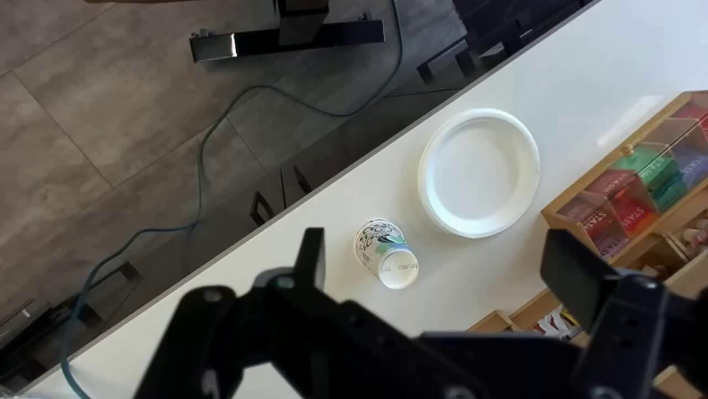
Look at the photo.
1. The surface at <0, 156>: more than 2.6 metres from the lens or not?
No
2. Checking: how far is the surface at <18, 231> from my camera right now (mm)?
~1435 millimetres
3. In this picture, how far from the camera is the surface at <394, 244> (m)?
~0.598 metres
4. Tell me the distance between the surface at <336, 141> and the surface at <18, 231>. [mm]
~1171 millimetres
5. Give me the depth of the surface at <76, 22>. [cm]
~133.4 centimetres
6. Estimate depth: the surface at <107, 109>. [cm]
~141.0 centimetres
